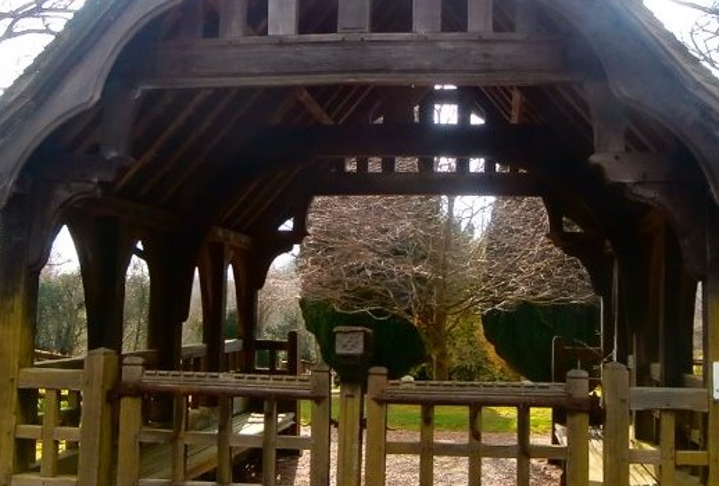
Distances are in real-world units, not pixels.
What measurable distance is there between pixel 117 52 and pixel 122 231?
8.79ft

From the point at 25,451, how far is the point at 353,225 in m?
13.3

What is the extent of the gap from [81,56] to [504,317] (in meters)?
15.6

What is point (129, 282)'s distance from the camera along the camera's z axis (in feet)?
103

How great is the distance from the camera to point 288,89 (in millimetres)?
9350

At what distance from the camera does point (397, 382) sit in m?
6.46

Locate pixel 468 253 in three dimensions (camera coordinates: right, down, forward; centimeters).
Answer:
(199, 18, 1860)

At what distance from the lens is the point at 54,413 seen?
6.49m

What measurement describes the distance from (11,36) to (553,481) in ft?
27.3

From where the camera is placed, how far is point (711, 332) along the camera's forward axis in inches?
245

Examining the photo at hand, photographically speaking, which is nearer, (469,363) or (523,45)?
(523,45)

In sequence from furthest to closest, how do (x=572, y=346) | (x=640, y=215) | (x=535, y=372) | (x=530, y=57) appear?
(x=535, y=372) > (x=572, y=346) > (x=640, y=215) > (x=530, y=57)

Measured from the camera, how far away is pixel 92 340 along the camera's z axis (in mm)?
8486

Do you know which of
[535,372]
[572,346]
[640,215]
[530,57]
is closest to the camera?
[530,57]

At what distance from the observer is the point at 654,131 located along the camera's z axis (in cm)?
668

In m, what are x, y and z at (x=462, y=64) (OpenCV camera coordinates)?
(0.63, -1.09, 6.14)

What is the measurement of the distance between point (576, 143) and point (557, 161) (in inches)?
9.9

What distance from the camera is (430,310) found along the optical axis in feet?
62.0

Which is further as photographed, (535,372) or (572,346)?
(535,372)

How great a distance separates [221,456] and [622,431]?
2434 millimetres

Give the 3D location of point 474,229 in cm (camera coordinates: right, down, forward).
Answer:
(225, -27, 1994)

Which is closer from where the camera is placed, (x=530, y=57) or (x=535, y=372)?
(x=530, y=57)

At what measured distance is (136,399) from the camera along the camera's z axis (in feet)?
21.5
